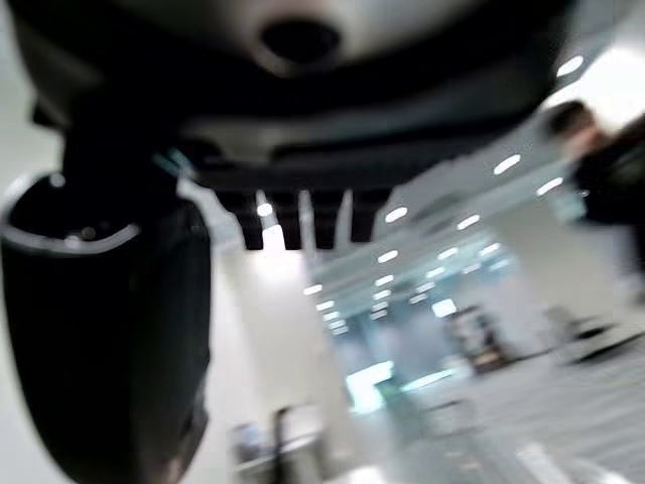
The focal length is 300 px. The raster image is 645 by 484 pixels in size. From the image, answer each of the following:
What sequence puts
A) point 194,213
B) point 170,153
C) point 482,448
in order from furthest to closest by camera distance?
point 482,448, point 194,213, point 170,153

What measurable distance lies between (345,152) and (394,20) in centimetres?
2.2

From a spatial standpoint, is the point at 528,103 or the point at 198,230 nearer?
the point at 528,103

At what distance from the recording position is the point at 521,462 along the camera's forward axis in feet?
1.154

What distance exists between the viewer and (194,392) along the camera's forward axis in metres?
0.094

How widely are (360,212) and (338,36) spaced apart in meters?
0.071

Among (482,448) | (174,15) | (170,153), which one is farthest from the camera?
(482,448)

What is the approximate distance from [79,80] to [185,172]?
2.6 cm

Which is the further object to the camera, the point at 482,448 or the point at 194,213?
the point at 482,448

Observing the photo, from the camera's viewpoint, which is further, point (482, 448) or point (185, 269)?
point (482, 448)

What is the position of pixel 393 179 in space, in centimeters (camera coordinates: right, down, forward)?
(1.7, -1.7, 7.2)

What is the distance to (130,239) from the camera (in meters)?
0.069

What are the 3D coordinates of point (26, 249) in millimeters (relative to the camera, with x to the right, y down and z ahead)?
(-61, 0, 64)

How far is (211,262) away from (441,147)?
0.238ft

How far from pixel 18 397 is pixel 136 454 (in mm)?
1206

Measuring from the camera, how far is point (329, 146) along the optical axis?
0.060 m

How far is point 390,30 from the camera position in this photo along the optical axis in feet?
0.147

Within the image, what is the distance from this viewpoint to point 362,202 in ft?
0.338

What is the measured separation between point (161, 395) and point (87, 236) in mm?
44

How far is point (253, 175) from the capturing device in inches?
2.78

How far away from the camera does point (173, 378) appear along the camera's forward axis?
8.4 cm

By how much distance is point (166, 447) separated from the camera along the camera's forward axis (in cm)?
8.9

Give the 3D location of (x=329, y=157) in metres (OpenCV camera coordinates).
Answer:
(0.001, -0.019, 0.062)
